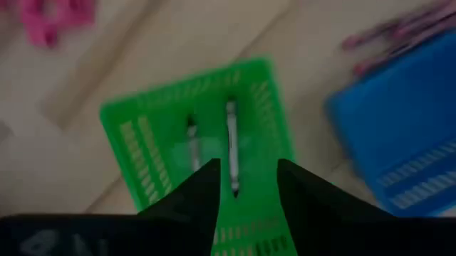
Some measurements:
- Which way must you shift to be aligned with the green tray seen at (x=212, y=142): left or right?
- It's left for the green tray seen at (x=212, y=142).
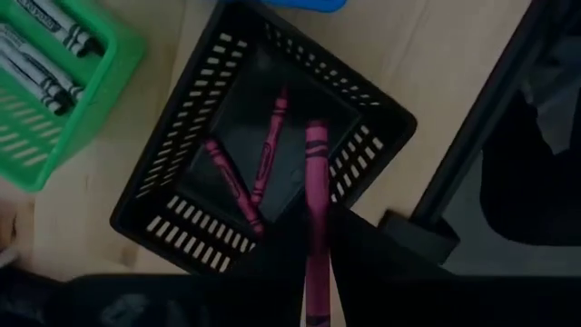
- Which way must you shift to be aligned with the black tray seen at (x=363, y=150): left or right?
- It's right for the black tray seen at (x=363, y=150).
